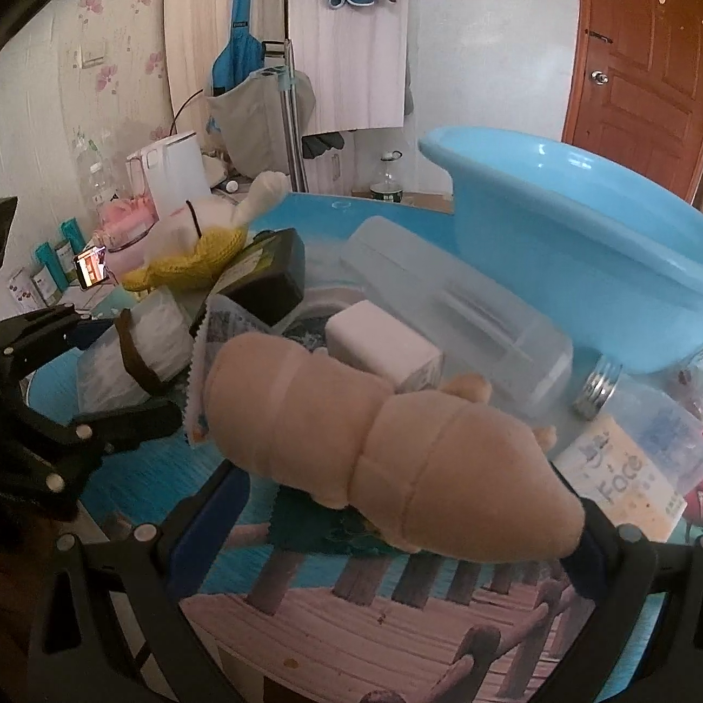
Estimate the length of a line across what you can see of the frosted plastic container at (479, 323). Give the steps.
Actual size ≈ 3.1 cm
Edge pixels: (433, 343), (486, 277)
Apparent size = √((486 − 433)² + (343 − 277)²) = 85 px
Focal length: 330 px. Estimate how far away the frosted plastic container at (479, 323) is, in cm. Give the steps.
Depth = focal length × actual size ÷ apparent size = 330 × 3.1 ÷ 85 = 12.0 cm
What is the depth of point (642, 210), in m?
0.209
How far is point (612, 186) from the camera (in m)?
0.221
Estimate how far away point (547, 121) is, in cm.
106.6
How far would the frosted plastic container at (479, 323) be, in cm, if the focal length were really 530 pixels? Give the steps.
Depth = focal length × actual size ÷ apparent size = 530 × 3.1 ÷ 85 = 19.3 cm
